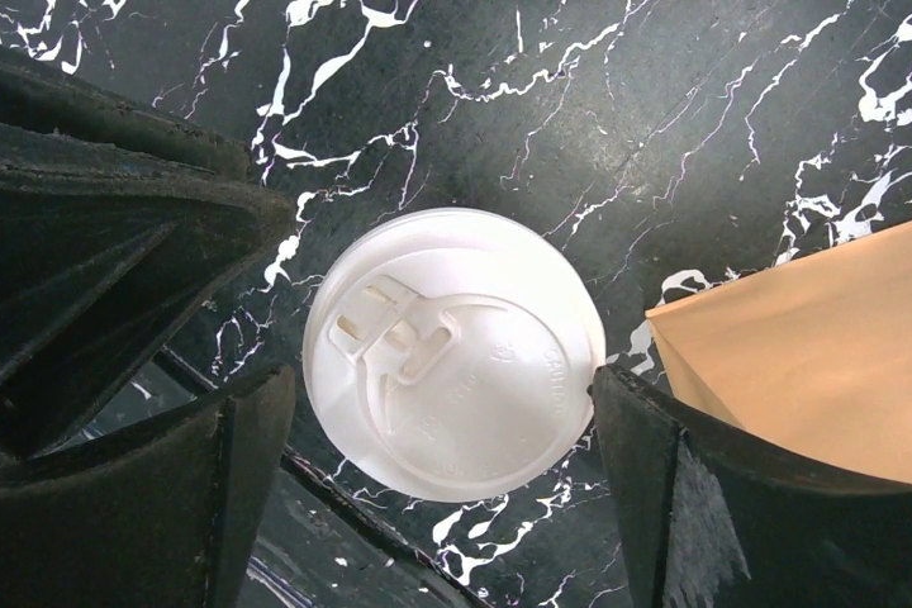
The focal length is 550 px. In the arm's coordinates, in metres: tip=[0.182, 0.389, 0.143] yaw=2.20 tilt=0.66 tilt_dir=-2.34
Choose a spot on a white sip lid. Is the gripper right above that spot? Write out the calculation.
White sip lid: at (454, 336)
Where the gripper would land: (440, 373)
Gap right in the picture ≈ 0.004 m
Gap up in the picture ≈ 0.011 m
Picture right, in the arm's axes = (cos(yaw), sin(yaw)) = (cos(2.20), sin(2.20)) = (-0.589, 0.808)
Picture up, in the arm's axes = (-sin(yaw), cos(yaw)) = (-0.808, -0.589)
Move = gap right * picture right + gap up * picture up = 0.004 * (-0.589, 0.808) + 0.011 * (-0.808, -0.589) = (-0.011, -0.003) m
New position = tip + move = (0.182, 0.389) + (-0.011, -0.003) = (0.171, 0.386) m
Distance to move = sqrt((-0.011)^2 + (-0.003)^2) = 0.011 m
Lined up (within 0.02 m)? 0.011 < 0.02, so yes
